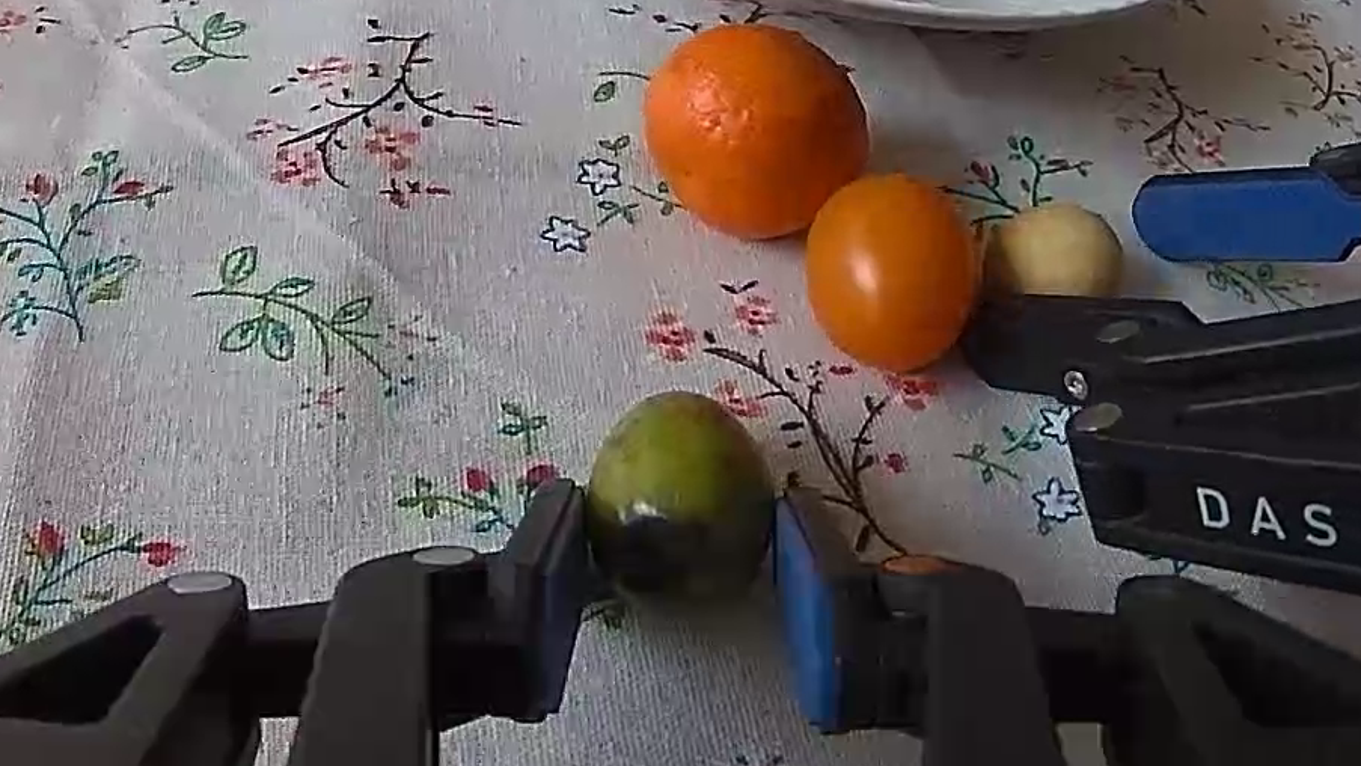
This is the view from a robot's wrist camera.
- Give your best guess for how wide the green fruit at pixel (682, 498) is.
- Around 2.5 centimetres.
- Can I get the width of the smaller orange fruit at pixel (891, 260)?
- Around 3.1 centimetres.
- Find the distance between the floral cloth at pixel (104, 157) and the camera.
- Around 20.7 centimetres.
